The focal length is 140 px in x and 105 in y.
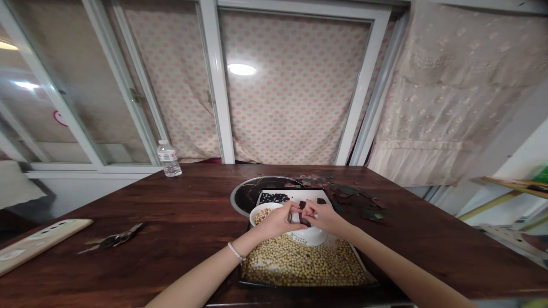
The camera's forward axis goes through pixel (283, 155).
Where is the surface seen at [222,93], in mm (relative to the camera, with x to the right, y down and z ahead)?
(-304, -408, 669)

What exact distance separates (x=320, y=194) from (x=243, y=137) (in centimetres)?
61.2

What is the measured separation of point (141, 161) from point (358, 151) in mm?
1431

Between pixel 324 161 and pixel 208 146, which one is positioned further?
pixel 324 161

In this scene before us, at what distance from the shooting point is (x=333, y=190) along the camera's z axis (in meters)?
0.555

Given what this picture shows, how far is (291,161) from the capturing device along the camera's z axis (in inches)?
37.57

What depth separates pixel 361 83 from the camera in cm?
71.0

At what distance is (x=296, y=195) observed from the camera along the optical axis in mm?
516

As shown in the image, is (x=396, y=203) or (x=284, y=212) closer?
(x=284, y=212)

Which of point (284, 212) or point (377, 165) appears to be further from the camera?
point (377, 165)

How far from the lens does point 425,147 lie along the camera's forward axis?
83.9 centimetres

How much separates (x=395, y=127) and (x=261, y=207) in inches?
35.41

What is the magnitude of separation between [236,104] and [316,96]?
0.449 meters

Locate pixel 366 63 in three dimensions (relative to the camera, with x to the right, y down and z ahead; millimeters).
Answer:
(399, -595, 658)

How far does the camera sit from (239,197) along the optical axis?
1.637 ft

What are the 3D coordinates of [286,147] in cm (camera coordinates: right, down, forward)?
(1.2, -7.4, 89.1)

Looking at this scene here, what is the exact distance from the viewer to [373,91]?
0.764 metres

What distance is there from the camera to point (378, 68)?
0.714 metres

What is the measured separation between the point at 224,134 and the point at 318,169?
1.990 ft

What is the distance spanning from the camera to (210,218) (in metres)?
0.397

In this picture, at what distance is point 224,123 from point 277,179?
0.491 metres

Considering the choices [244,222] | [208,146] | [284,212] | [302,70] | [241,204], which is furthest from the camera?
[208,146]

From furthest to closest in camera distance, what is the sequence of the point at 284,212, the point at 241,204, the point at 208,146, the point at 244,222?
the point at 208,146 → the point at 241,204 → the point at 244,222 → the point at 284,212
